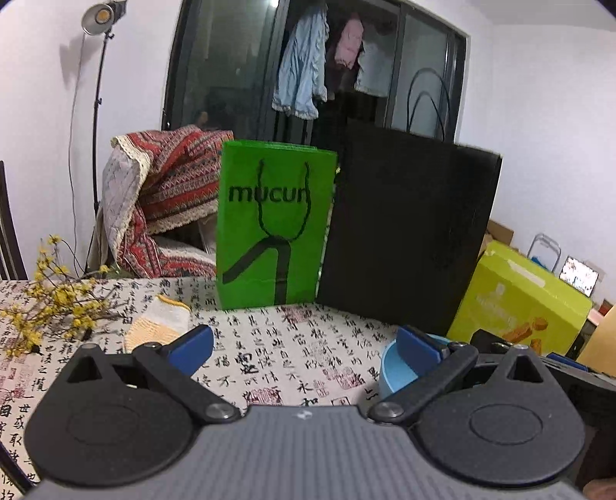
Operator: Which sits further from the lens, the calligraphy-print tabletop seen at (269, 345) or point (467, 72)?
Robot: The more distant is point (467, 72).
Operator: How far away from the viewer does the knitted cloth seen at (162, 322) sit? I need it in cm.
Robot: 39.9 centimeters from the camera.
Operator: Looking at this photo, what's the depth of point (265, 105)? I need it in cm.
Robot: It's about 174.2 centimeters away.
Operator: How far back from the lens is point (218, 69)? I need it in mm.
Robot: Around 1547 millimeters.
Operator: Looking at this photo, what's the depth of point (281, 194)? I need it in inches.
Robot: It's 17.1 inches away.
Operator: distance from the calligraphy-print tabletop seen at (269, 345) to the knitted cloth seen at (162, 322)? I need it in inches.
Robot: It's about 6.8 inches.
